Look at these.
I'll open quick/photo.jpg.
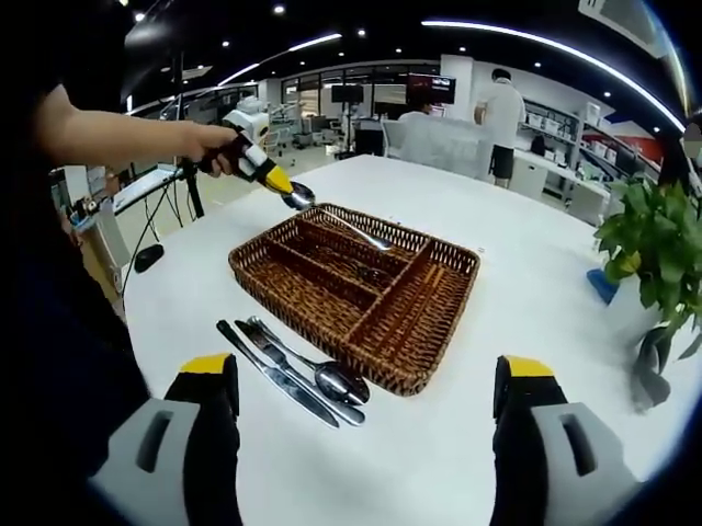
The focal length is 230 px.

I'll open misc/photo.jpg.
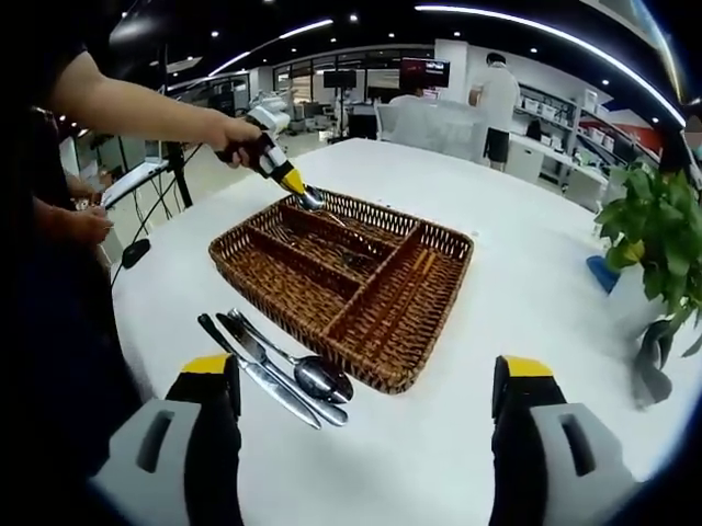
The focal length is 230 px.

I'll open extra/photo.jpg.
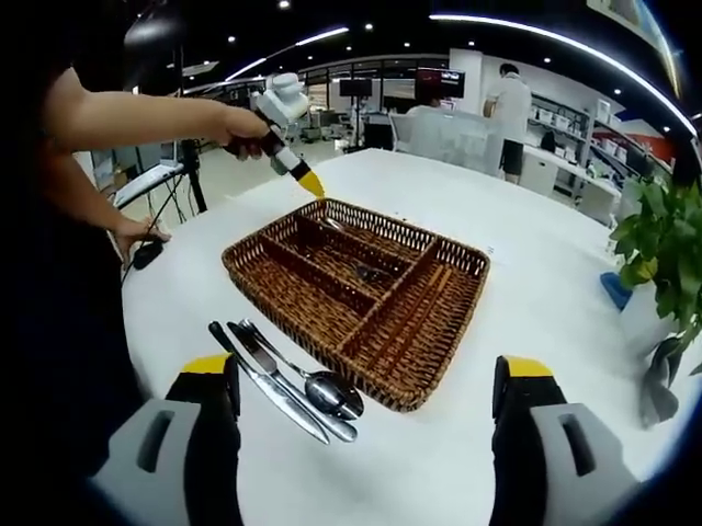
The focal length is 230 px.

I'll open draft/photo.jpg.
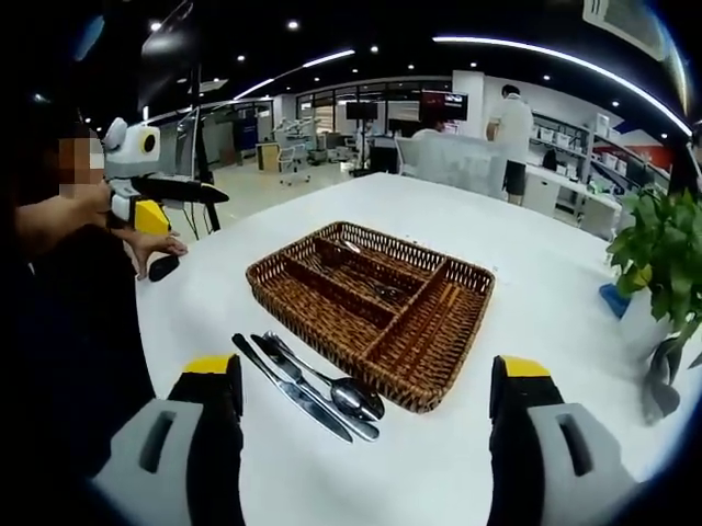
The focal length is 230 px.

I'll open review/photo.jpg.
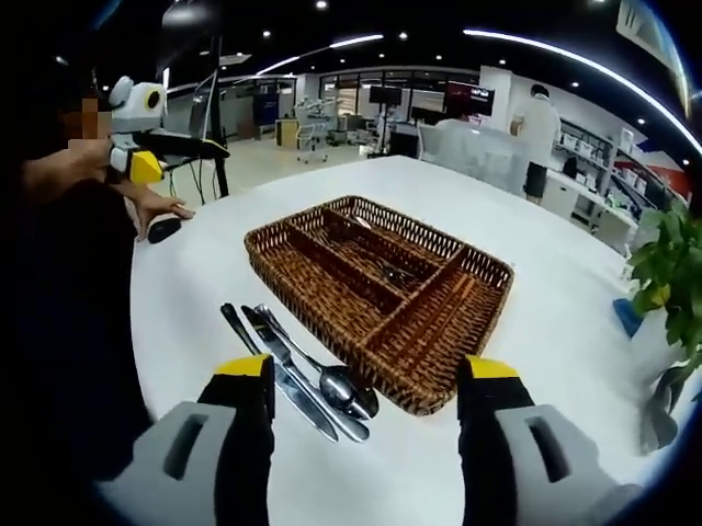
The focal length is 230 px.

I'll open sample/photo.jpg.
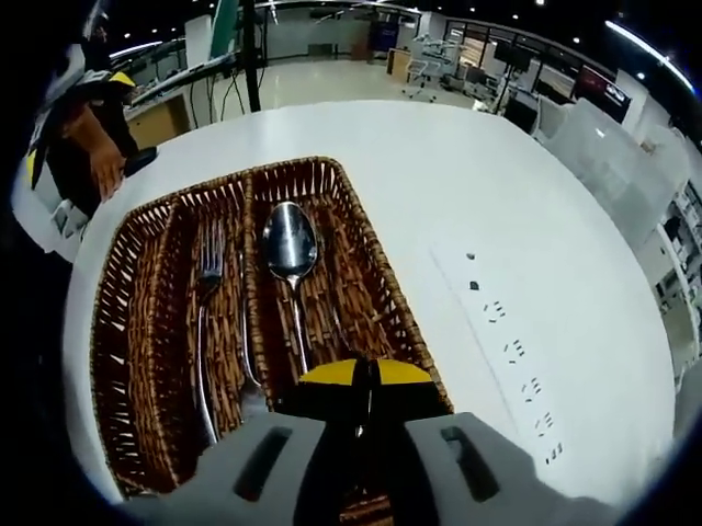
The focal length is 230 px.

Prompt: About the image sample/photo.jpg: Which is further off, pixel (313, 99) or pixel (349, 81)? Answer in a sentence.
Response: Between pixel (313, 99) and pixel (349, 81), the object deeper in the scene is pixel (349, 81).

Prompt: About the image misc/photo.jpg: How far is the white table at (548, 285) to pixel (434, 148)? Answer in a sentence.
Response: Measured in 3D, the distance from the white table at (548, 285) to pixel (434, 148) is 32.6 inches.

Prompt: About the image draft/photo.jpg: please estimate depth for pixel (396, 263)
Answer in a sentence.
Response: Along the camera's viewing axis, pixel (396, 263) is 17.9 inches out.

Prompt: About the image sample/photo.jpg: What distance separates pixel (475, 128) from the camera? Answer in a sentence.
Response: The z-distance from the camera to pixel (475, 128) is 17.6 inches.

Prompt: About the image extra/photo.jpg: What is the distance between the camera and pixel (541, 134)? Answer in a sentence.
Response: Along the camera's viewing axis, pixel (541, 134) is 124.6 inches out.

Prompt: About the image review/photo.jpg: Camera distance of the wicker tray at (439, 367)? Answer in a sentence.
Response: The picture puts the wicker tray at (439, 367) at a depth of 8.9 inches.

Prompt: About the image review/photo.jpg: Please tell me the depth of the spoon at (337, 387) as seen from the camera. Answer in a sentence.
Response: Measured from the camera, the spoon at (337, 387) is 8.2 inches away.

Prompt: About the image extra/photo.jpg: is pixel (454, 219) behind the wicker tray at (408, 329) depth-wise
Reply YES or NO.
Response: YES

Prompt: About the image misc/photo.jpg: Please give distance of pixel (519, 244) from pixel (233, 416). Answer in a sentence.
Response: The straight-line distance between pixel (519, 244) and pixel (233, 416) is 21.5 inches.

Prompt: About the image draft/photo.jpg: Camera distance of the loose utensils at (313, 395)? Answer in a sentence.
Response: The distance from the camera to the loose utensils at (313, 395) is 9.3 inches.

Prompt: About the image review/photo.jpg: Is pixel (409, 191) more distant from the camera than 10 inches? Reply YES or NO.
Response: YES

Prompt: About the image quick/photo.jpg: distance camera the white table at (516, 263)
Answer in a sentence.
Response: Along the camera's viewing axis, the white table at (516, 263) is 17.3 inches out.

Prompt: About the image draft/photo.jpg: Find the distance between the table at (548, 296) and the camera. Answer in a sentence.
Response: Looking through the camera, the table at (548, 296) is about 14.7 inches away.

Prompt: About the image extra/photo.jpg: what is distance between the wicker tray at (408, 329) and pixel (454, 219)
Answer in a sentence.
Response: As the crow flies, the wicker tray at (408, 329) to pixel (454, 219) is 13.2 inches.

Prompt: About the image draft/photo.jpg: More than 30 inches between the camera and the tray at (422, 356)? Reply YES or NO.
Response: NO

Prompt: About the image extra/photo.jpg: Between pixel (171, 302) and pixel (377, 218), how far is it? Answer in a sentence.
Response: Going straight from pixel (377, 218) to pixel (171, 302) covers 16.4 inches.

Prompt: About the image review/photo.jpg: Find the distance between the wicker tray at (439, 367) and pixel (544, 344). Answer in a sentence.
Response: Measured point to point, the wicker tray at (439, 367) and pixel (544, 344) are 7.7 inches apart.

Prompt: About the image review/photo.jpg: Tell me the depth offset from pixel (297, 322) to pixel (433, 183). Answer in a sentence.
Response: The range offset of pixel (433, 183) beyond pixel (297, 322) is 19.3 inches.

